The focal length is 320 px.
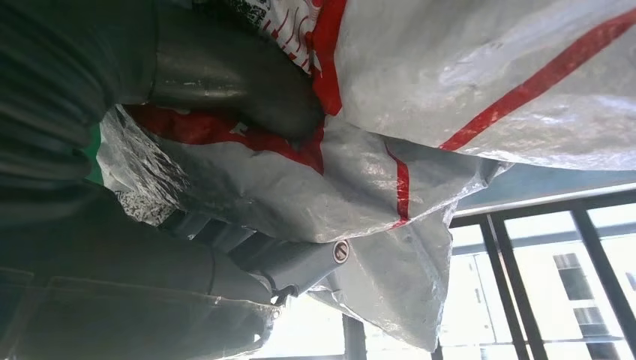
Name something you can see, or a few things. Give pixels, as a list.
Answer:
- bag (450, 91)

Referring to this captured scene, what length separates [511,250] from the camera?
6.314 ft

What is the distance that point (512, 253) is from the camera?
191.8cm

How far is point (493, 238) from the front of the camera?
1.978 metres
